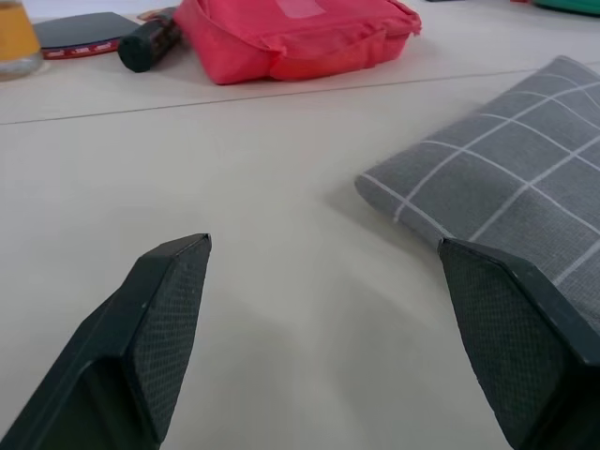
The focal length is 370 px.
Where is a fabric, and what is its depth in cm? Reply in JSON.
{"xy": [279, 39], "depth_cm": 29.8}
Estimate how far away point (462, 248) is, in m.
0.09
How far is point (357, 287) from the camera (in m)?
0.15
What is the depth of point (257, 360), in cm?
12.4
